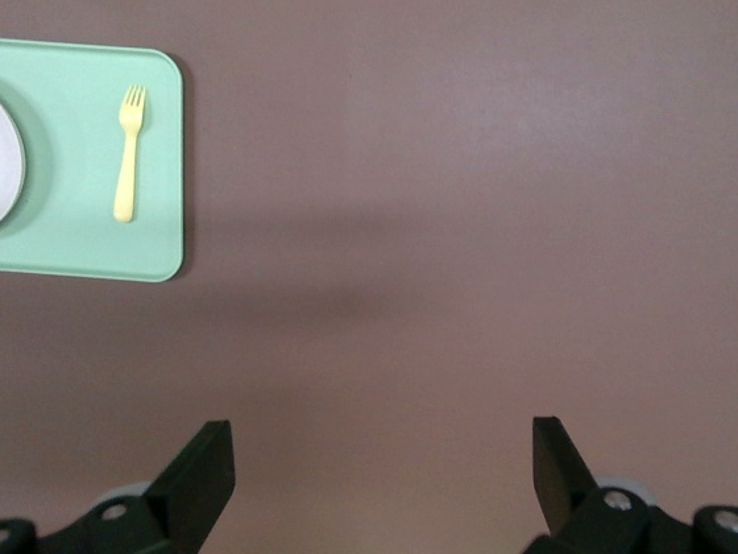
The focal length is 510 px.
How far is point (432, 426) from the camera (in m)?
0.63
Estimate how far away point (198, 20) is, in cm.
56.2
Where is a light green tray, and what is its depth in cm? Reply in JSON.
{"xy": [61, 91], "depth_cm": 57.5}
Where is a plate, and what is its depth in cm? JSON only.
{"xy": [8, 151], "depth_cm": 58.5}
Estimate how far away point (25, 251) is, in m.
0.61
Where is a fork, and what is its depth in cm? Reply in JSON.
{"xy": [131, 115], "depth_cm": 57.0}
